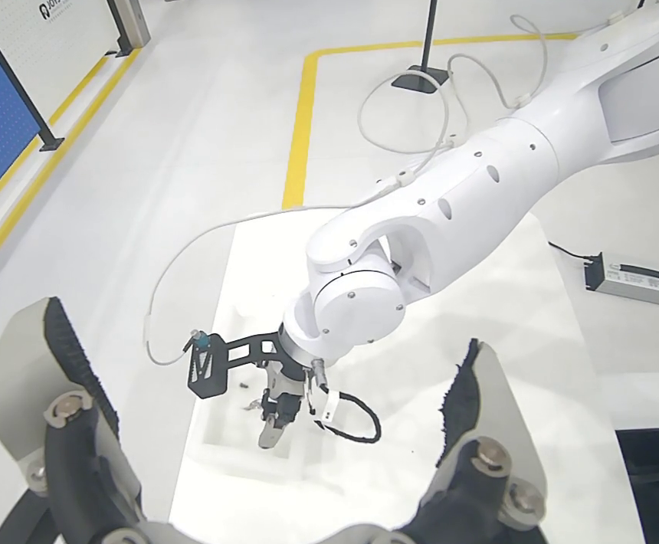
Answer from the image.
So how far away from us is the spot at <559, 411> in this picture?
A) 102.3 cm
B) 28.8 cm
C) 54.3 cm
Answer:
C
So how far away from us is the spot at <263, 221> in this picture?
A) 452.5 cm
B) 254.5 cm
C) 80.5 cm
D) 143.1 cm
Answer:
C
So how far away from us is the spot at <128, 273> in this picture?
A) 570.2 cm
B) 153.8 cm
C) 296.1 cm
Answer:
B
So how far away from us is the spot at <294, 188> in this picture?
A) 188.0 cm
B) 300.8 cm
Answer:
A
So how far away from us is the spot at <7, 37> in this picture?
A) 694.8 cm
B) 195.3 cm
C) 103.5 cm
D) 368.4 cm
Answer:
B
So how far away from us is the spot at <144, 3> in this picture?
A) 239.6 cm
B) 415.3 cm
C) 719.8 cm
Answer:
B
